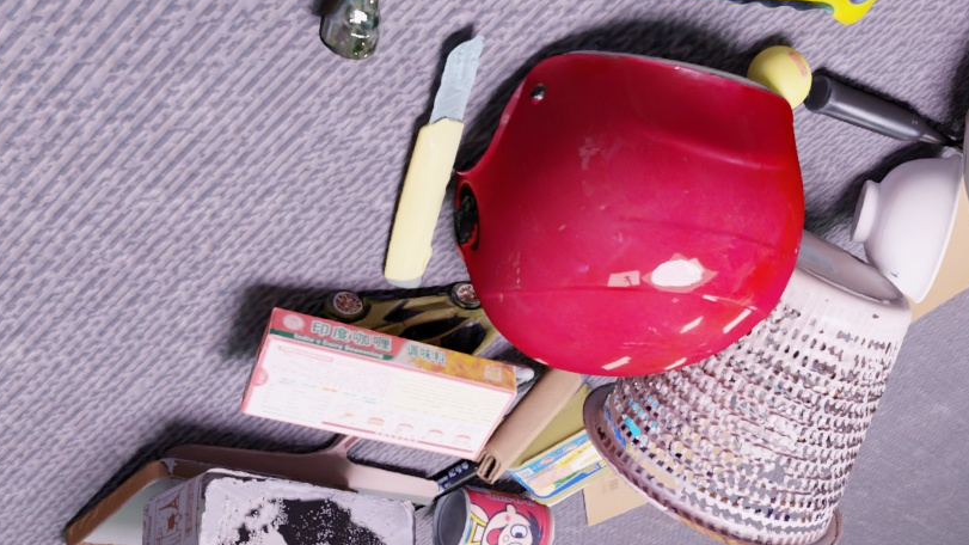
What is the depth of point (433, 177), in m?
0.633
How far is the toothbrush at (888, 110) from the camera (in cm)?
80.0
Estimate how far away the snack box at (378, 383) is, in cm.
69.7
